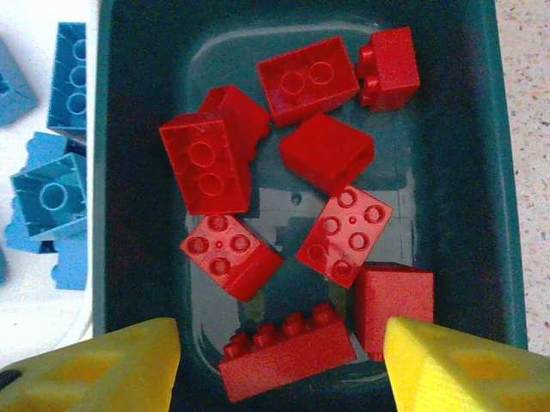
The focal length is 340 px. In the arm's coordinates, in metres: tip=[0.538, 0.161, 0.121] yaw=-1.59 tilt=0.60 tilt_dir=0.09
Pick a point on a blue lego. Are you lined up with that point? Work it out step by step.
Blue lego: at (18, 99)
Going straight down, the gripper lands at: (293, 293)
Error right in the picture ≈ -0.160 m
Error up in the picture ≈ 0.115 m
Picture right, in the arm's axes = (cos(yaw), sin(yaw)) = (cos(-1.59), sin(-1.59)) = (-0.019, -1.000)
Picture up, in the arm's axes = (-sin(yaw), cos(yaw)) = (1.000, -0.019)
Move = error right × picture right + error up × picture up = -0.160 × (-0.019, -1.000) + 0.115 × (1.000, -0.019) = (0.118, 0.158) m
Target = tip + move = (0.538, 0.161) + (0.118, 0.158) = (0.656, 0.319) m
Distance to move = √(0.118² + 0.158²) = 0.197 m
Lined up (within 0.02 m)? 0.197 ≥ 0.02, so no
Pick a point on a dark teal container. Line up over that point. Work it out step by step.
Dark teal container: at (442, 169)
Going straight down, the gripper lands at: (293, 293)
Error right in the picture ≈ 0.075 m
Error up in the picture ≈ 0.062 m
Picture right, in the arm's axes = (cos(yaw), sin(yaw)) = (cos(-1.59), sin(-1.59)) = (-0.019, -1.000)
Picture up, in the arm's axes = (-sin(yaw), cos(yaw)) = (1.000, -0.019)
Move = error right × picture right + error up × picture up = 0.075 × (-0.019, -1.000) + 0.062 × (1.000, -0.019) = (0.061, -0.076) m
Target = tip + move = (0.538, 0.161) + (0.061, -0.076) = (0.599, 0.085) m
Distance to move = √(0.061² + (-0.076)²) = 0.097 m
Already lined up (within 0.02 m)? 0.097 ≥ 0.02, so no
